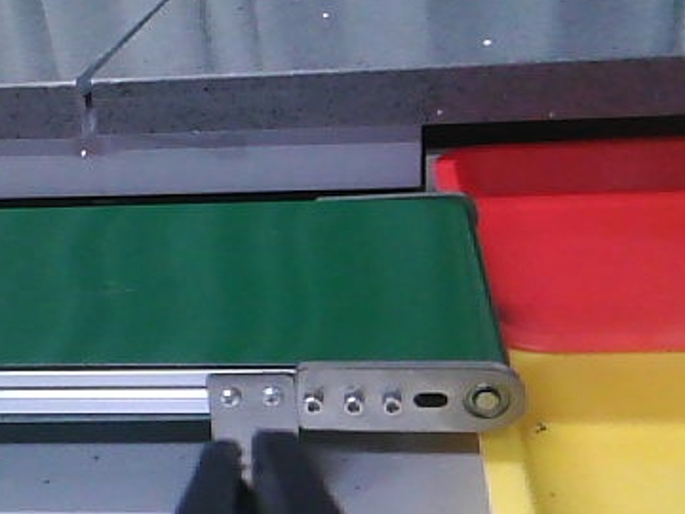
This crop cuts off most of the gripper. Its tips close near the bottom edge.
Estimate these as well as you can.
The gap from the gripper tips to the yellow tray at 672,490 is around 0.302 meters.
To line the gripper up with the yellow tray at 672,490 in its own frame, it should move 0.162 meters right and 0.142 meters down.
